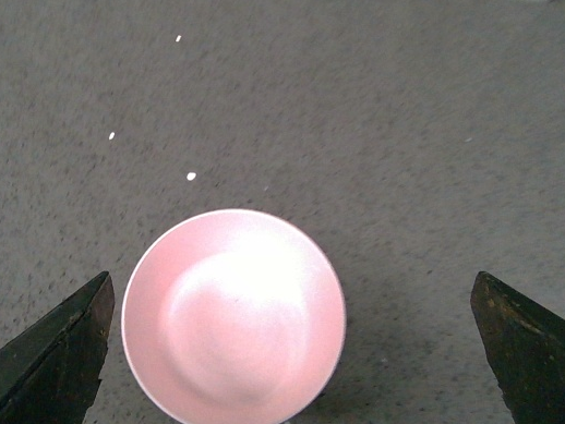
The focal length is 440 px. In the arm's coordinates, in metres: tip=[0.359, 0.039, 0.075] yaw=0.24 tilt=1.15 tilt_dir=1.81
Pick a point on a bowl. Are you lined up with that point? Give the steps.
Bowl: pixel (232, 319)
Going straight down, the gripper lands at: (258, 404)
Error right in the picture ≈ -0.016 m
Error up in the picture ≈ 0.050 m
Picture right, in the arm's axes = (cos(yaw), sin(yaw)) = (cos(0.24), sin(0.24)) = (0.971, 0.238)
Picture up, in the arm's axes = (-sin(yaw), cos(yaw)) = (-0.238, 0.971)
Move = error right · picture right + error up · picture up = -0.016 · (0.971, 0.238) + 0.050 · (-0.238, 0.971) = (-0.027, 0.045) m
Target = tip + move = (0.359, 0.039) + (-0.027, 0.045) = (0.332, 0.084) m
Distance to move = √((-0.027)² + 0.045²) = 0.052 m
Lined up (within 0.02 m)? 0.052 ≥ 0.02, so no
